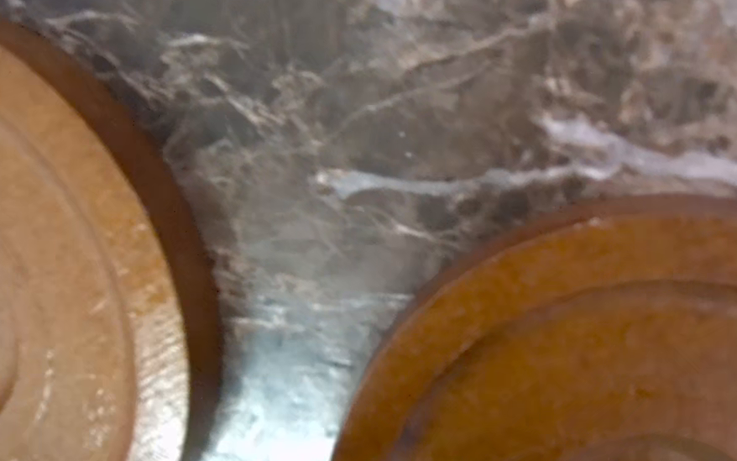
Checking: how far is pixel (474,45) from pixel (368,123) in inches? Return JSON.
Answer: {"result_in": 0.8}
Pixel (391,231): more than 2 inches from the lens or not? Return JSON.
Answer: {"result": true}
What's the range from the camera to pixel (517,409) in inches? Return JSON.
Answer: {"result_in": 3.6}
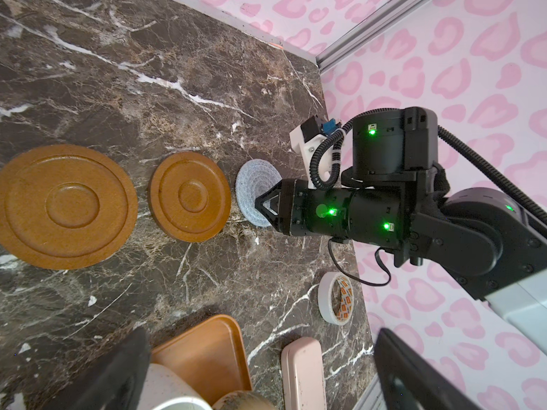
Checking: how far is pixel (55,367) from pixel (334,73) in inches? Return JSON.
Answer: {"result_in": 28.5}
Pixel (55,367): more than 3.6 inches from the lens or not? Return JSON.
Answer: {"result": true}
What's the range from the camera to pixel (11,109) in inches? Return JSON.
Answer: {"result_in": 7.7}
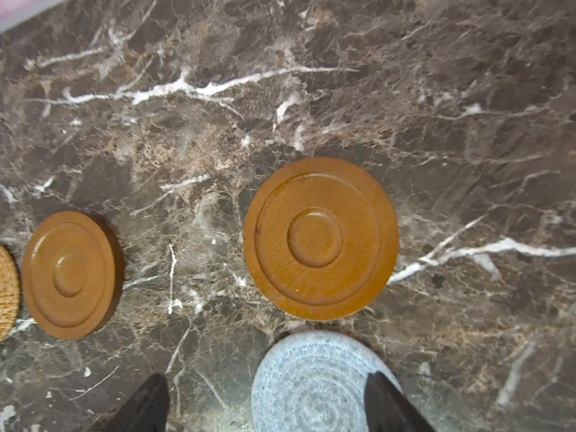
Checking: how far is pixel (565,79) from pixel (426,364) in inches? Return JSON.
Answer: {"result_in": 7.5}
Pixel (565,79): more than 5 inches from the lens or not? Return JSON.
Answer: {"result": true}
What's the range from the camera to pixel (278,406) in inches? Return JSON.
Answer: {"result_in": 8.2}
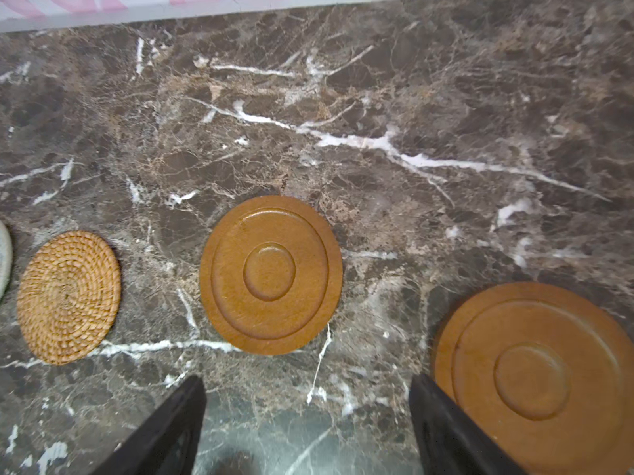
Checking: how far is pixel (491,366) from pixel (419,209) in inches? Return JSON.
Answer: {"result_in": 4.0}
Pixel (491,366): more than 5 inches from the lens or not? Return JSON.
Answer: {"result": true}
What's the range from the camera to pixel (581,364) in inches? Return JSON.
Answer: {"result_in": 6.3}
